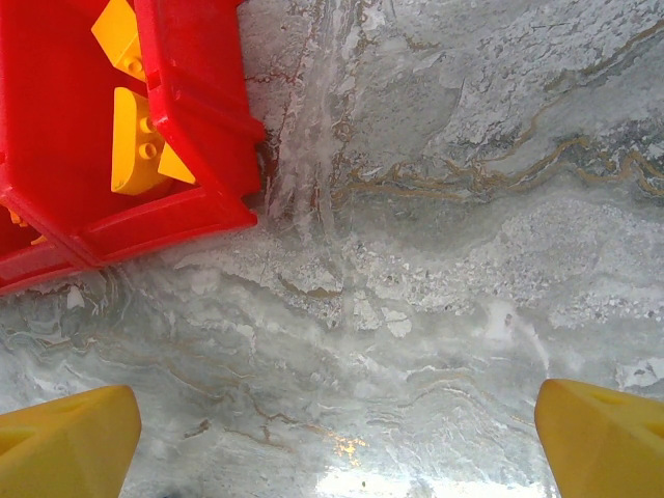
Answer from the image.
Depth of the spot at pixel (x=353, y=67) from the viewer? Approximately 8 inches
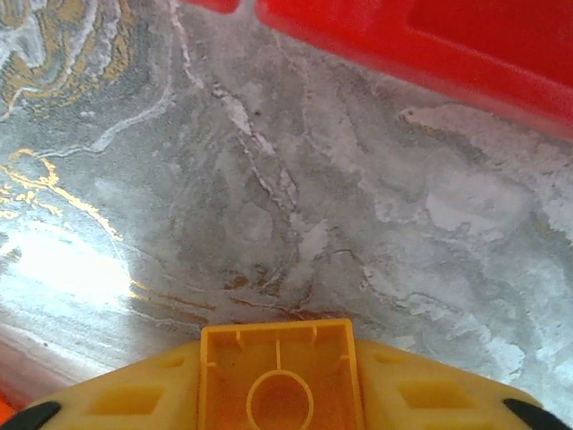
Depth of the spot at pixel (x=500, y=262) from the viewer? Approximately 4 inches
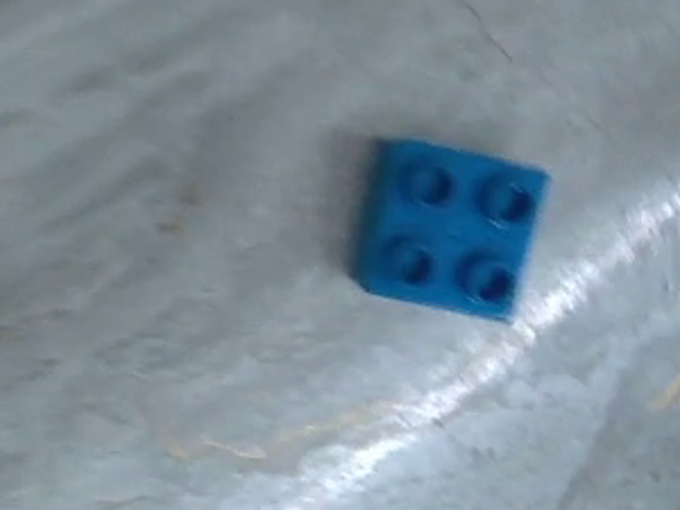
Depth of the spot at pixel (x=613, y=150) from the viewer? Approximately 8 inches
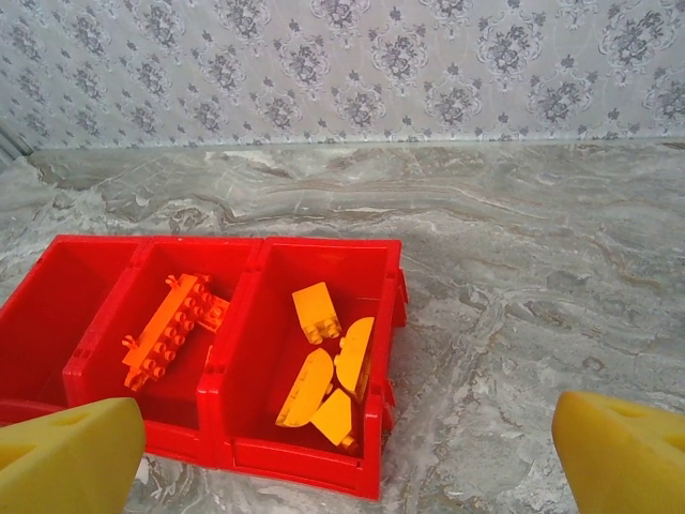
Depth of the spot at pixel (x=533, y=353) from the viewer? Approximately 13 inches
